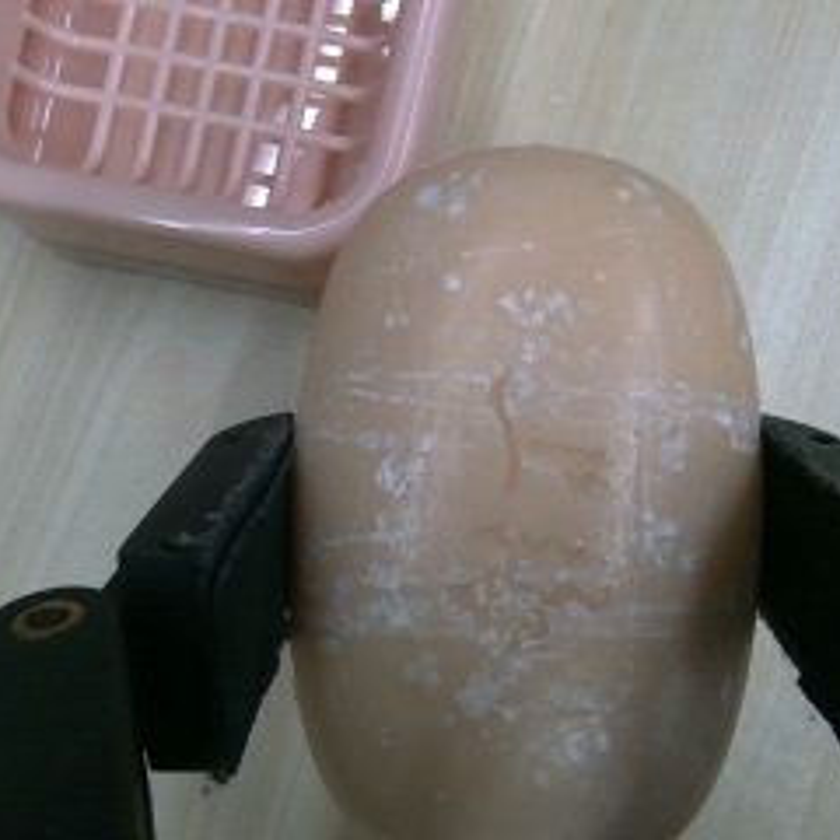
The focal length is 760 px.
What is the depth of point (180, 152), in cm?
13.9
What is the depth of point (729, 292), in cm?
8.7
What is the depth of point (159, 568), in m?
0.065
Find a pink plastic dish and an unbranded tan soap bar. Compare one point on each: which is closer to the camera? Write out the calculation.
Pink plastic dish: pixel (187, 131), depth ≈ 13.9 cm
Unbranded tan soap bar: pixel (526, 491), depth ≈ 7.6 cm
Comparison: 7.6 < 13.9
Answer: unbranded tan soap bar
